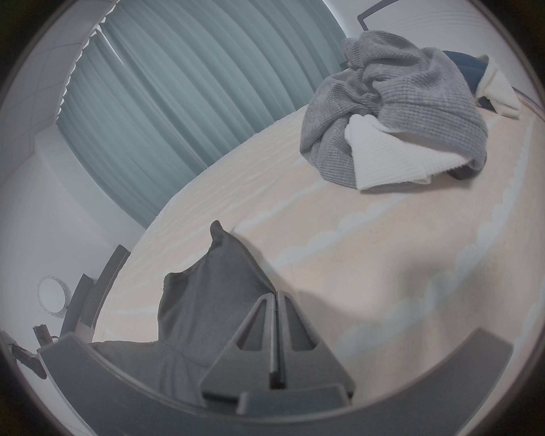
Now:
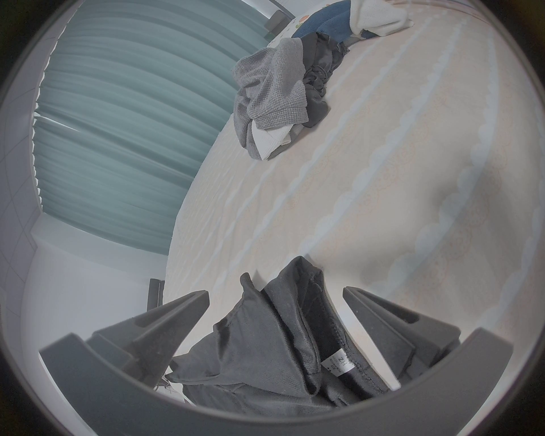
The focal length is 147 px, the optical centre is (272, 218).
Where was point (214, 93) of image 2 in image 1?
[268, 92]
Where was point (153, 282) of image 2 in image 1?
[120, 249]
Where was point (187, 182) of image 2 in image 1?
[199, 168]
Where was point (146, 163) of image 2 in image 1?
[168, 130]
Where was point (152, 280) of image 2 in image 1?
[119, 247]
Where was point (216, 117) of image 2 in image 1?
[258, 117]
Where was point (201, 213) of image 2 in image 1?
[195, 213]
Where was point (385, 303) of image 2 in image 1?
on the gripper
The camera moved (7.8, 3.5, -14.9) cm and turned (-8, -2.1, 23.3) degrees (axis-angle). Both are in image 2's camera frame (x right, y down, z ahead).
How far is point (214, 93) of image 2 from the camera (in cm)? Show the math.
Same point in image 1: (268, 92)
Lens distortion: too large to triangulate
Estimated depth ≈ 91.3 cm
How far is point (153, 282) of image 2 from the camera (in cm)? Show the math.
Same point in image 1: (120, 249)
Lens distortion: too large to triangulate
Estimated depth ≈ 177.1 cm
